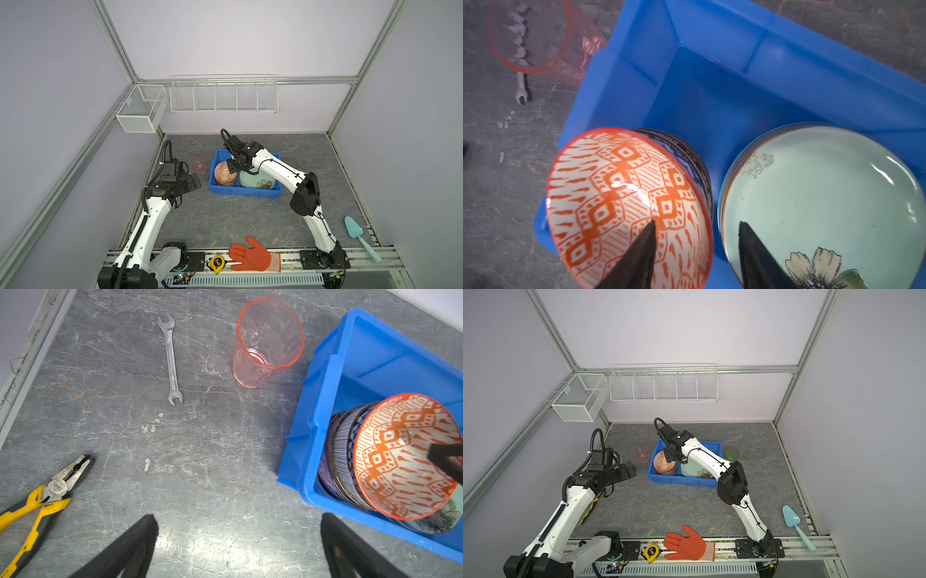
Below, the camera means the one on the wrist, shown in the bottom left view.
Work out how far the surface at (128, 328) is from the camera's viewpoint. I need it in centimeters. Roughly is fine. 25 cm
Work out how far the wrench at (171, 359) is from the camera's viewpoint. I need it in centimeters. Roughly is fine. 26 cm
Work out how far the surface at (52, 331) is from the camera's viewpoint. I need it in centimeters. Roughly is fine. 23 cm
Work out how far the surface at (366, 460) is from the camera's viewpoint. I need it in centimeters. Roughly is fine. 21 cm
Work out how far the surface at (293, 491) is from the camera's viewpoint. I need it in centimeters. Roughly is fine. 27 cm
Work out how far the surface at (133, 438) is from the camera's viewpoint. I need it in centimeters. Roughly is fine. 24 cm
